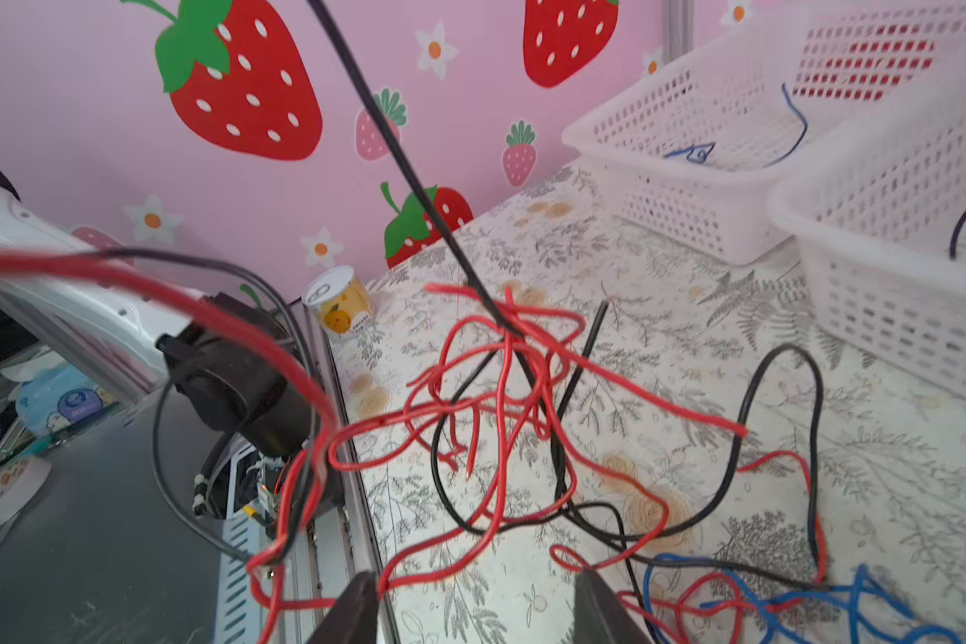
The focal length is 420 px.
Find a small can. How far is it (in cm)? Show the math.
Position in the image: (336, 294)
Edge pixels: (317, 316), (363, 285)
Apparent size = √((363 − 317)² + (316 − 285)²) = 55 px
Real size ≈ 6.7 cm
Depth = focal length × real size / apparent size = 420 × 6.7 / 55 = 51.2 cm
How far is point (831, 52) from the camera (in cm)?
48.3
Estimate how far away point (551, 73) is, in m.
0.66
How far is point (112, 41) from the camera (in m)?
0.46
